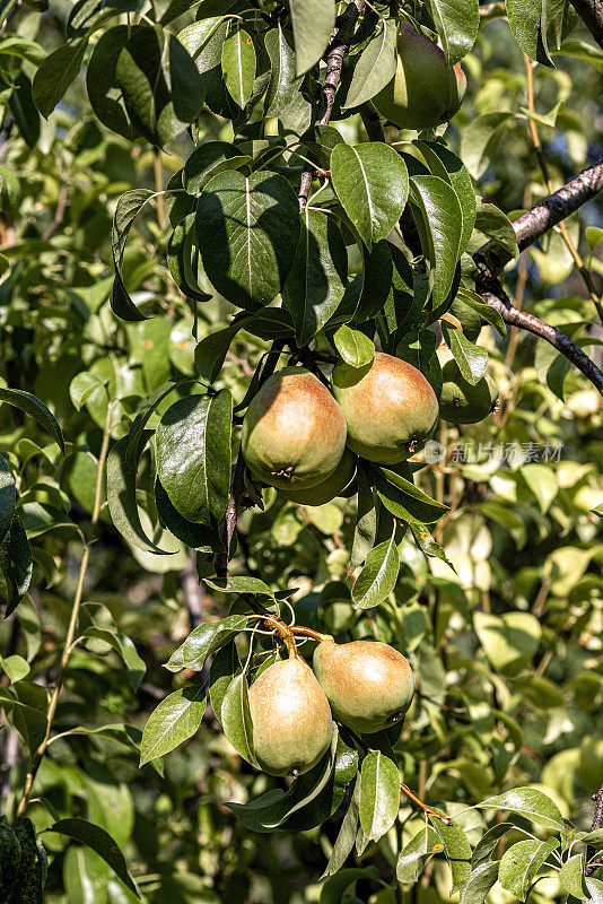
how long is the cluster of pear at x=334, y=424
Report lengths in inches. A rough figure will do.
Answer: 5 in.
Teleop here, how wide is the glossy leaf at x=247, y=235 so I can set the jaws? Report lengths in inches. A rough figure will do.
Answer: roughly 2 in
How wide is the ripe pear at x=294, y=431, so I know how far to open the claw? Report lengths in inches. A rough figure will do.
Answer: Somewhere near 3 in.
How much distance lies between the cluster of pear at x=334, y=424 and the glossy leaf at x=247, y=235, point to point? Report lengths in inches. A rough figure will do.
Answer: It's about 5 in.
